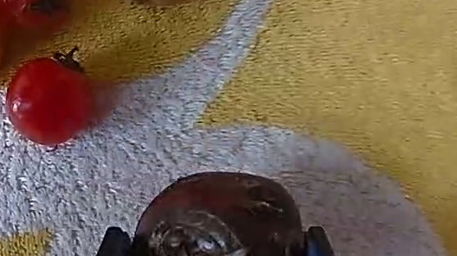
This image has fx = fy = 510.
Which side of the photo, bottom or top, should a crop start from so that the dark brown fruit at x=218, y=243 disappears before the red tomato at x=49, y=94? bottom
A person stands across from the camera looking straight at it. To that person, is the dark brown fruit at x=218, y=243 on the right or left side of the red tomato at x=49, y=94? left
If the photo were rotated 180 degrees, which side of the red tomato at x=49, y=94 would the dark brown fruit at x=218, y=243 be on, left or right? left
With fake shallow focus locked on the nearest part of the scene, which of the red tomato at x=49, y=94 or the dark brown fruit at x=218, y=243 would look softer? the red tomato
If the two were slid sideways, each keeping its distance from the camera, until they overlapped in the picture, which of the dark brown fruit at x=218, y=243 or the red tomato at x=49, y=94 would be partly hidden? the red tomato
